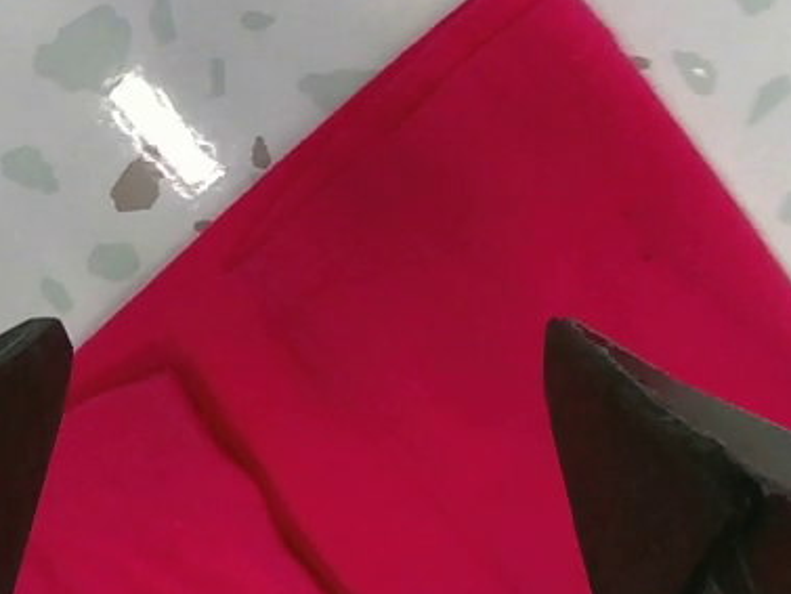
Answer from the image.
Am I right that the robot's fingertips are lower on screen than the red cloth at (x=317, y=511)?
No.

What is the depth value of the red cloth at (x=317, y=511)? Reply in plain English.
23 centimeters from the camera.

